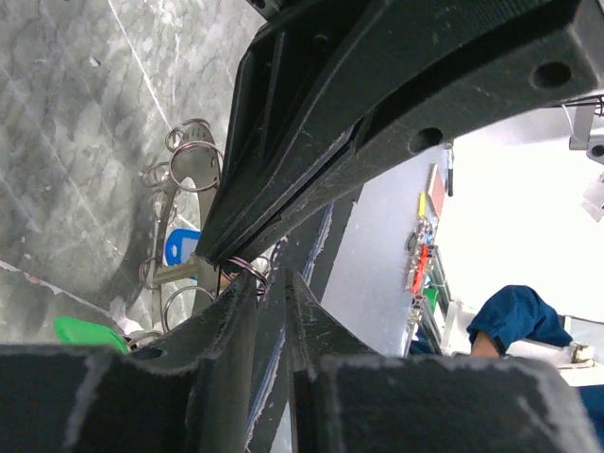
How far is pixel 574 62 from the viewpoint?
0.299 ft

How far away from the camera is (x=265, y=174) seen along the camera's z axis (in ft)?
0.402

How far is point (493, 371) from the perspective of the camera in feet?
0.110

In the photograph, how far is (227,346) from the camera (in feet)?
0.261

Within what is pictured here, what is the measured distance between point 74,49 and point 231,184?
14.5 centimetres

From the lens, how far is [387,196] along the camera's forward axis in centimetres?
64.7

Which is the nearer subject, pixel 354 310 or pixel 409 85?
pixel 409 85

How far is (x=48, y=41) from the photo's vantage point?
201 mm

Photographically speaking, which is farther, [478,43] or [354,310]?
[354,310]

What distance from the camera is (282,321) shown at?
16.34 inches

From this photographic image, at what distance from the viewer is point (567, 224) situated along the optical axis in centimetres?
133.7

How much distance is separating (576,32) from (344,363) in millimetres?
91

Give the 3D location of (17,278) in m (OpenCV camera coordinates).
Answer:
(-0.143, 0.026, 0.198)

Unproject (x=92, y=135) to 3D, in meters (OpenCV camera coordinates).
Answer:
(-0.118, -0.052, 0.225)

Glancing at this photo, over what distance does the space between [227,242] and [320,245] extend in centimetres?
33.3

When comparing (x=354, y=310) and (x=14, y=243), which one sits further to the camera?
(x=354, y=310)

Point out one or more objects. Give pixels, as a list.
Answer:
- small thin wire ring [244,266]

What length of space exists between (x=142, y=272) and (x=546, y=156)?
3.605 feet
